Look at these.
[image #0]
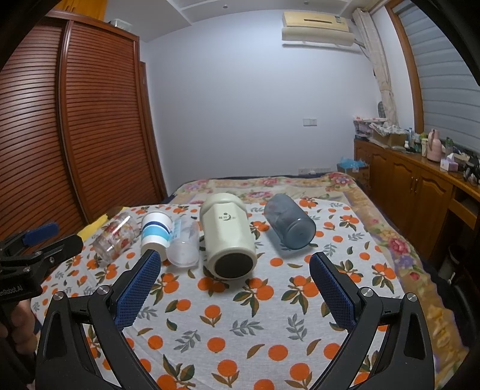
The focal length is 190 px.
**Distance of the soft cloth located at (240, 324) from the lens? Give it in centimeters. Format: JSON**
{"result_cm": 19}

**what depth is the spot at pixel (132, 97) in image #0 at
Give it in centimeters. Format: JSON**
{"result_cm": 103}

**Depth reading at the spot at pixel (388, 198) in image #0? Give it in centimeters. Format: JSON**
{"result_cm": 123}

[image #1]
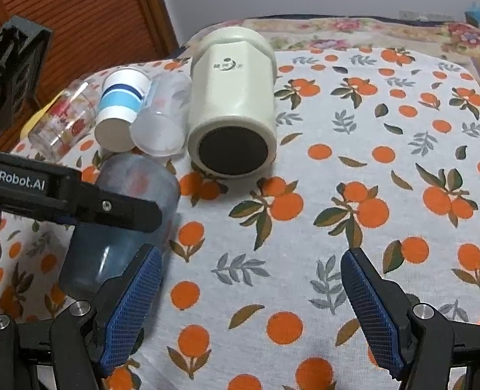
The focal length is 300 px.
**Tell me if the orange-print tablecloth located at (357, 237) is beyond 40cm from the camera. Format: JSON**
{"result": false}

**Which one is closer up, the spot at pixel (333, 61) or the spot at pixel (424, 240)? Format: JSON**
{"result": "spot at pixel (424, 240)"}

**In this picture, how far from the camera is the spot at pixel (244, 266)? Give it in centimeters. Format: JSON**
{"result_cm": 20}

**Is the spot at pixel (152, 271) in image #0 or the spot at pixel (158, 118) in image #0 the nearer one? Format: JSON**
{"result": "spot at pixel (152, 271) in image #0"}

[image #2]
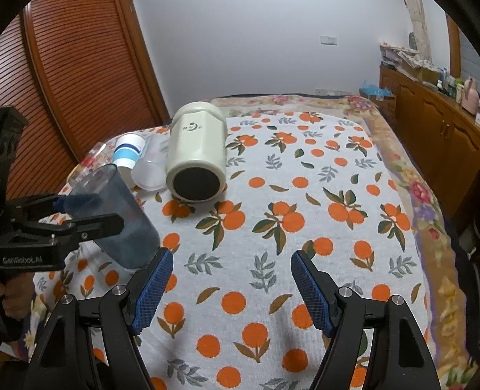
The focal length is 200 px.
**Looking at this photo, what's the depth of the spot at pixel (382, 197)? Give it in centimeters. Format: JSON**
{"result_cm": 20}

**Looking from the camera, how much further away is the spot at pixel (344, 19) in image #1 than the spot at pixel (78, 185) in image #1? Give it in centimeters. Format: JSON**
{"result_cm": 103}

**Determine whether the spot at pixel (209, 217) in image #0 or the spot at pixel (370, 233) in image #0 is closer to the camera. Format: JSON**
{"result": "spot at pixel (209, 217) in image #0"}

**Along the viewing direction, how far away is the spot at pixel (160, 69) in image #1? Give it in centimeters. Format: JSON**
{"result_cm": 46}

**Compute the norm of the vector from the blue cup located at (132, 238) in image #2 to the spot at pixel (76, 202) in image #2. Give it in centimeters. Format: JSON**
{"result_cm": 6}

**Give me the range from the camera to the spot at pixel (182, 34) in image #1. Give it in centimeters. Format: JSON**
{"result_cm": 228}

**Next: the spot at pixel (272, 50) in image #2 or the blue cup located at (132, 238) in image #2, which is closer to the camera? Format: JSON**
{"result": "blue cup located at (132, 238) in image #2"}

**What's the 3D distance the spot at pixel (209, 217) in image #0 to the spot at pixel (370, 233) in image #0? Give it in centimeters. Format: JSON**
{"result_cm": 75}

